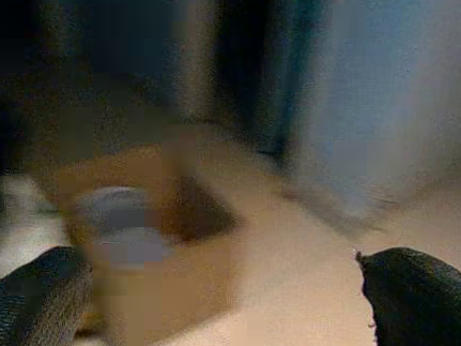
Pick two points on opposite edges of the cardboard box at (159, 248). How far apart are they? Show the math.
Actual size ~ 41.8 cm
Edge pixels: (120, 154), (192, 325)
Size in pixels = sqrt((192 - 120)**2 + (325 - 154)**2) = 186 px
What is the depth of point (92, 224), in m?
0.959
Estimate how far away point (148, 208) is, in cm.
105.6
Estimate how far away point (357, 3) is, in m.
0.925
